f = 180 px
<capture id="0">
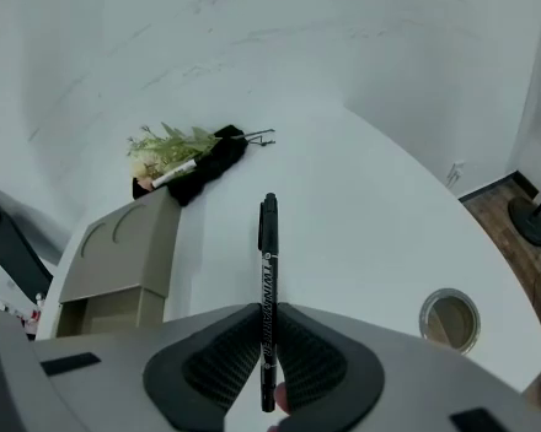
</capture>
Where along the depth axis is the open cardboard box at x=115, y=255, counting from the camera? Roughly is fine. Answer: The range from the camera to the open cardboard box at x=115, y=255 is 23 cm.
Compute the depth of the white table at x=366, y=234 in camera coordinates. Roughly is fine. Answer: The camera depth at the white table at x=366, y=234 is 20 cm.
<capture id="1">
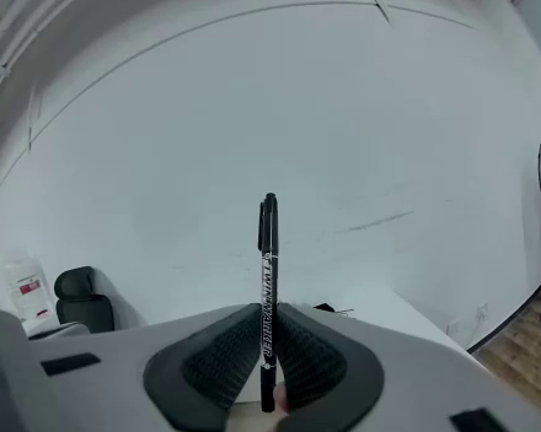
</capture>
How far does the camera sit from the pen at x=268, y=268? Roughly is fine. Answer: The pen at x=268, y=268 lies at roughly 12 cm from the camera.
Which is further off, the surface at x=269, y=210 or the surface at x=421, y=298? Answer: Comparing the surface at x=269, y=210 with the surface at x=421, y=298, the object at greater depth is the surface at x=421, y=298.
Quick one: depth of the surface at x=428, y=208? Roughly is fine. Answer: The camera depth at the surface at x=428, y=208 is 65 cm.
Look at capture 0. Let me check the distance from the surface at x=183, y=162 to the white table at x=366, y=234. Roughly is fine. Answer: Going straight from the surface at x=183, y=162 to the white table at x=366, y=234 covers 36 cm.
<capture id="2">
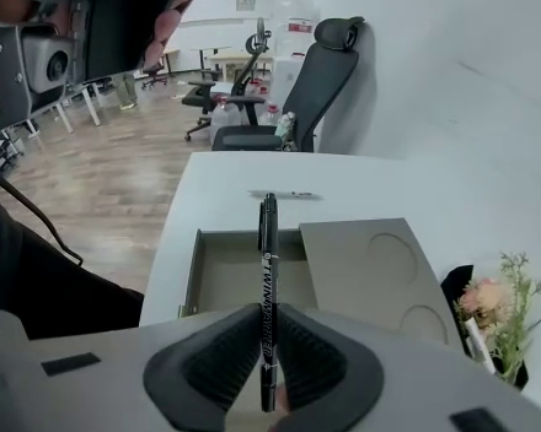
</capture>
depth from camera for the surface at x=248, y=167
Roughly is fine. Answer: In camera coordinates, the surface at x=248, y=167 has a depth of 39 cm.
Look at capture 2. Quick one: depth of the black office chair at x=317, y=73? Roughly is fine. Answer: The distance between the lens and the black office chair at x=317, y=73 is 77 cm.
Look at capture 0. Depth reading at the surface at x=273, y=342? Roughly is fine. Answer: The camera's distance to the surface at x=273, y=342 comes out to 10 cm.
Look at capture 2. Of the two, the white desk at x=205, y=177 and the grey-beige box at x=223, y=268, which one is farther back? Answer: Between the white desk at x=205, y=177 and the grey-beige box at x=223, y=268, the object deeper in the scene is the white desk.
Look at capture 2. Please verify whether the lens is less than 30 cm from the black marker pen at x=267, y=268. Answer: Yes
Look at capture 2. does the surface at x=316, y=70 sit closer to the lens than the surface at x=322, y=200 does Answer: No
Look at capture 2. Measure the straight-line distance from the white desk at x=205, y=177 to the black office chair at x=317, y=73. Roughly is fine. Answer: The real-world distance between the white desk at x=205, y=177 and the black office chair at x=317, y=73 is approximately 83 cm.
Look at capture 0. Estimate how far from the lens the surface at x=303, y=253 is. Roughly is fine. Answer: From the lens, the surface at x=303, y=253 is about 21 cm away.
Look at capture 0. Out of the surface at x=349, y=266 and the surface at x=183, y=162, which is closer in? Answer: Checking the surface at x=349, y=266 against the surface at x=183, y=162, the one with less depth is the surface at x=349, y=266.
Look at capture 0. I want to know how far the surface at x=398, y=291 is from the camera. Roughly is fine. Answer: The camera sees the surface at x=398, y=291 at a depth of 16 cm.
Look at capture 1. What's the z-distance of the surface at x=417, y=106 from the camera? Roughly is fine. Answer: The surface at x=417, y=106 sits 62 cm from the camera.
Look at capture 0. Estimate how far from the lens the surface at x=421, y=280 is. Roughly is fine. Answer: The surface at x=421, y=280 sits 15 cm from the camera.
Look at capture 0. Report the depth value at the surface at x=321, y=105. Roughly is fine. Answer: From the lens, the surface at x=321, y=105 is about 42 cm away.
